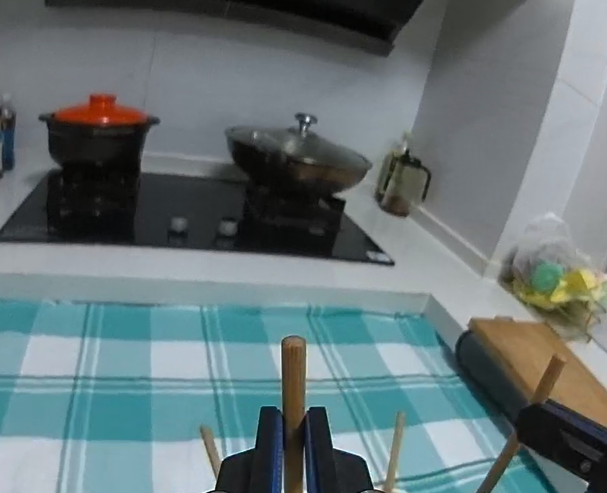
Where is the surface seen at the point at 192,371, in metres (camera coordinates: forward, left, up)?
(0.484, 0.137, -0.152)

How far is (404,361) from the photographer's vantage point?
2.026 feet

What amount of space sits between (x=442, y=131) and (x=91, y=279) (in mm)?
949

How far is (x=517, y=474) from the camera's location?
1.437 feet

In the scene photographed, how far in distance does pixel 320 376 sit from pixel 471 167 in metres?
0.696

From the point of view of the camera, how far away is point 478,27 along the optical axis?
0.936m

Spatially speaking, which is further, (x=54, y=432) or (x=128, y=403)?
(x=128, y=403)

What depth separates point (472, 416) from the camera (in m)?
0.533

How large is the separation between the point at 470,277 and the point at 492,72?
51.7 cm

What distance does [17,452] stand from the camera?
30.3 centimetres

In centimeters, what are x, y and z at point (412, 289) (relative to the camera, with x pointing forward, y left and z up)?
(73.7, -19.8, -7.5)

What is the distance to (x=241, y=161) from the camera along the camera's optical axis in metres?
0.813

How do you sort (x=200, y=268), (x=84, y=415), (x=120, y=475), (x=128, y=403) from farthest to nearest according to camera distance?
(x=200, y=268)
(x=128, y=403)
(x=84, y=415)
(x=120, y=475)

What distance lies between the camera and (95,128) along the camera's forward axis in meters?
0.654

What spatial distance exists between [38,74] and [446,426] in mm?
1151

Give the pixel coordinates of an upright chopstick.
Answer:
[292,407]

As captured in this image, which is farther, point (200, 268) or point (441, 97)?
point (441, 97)

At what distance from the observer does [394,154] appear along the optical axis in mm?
1171
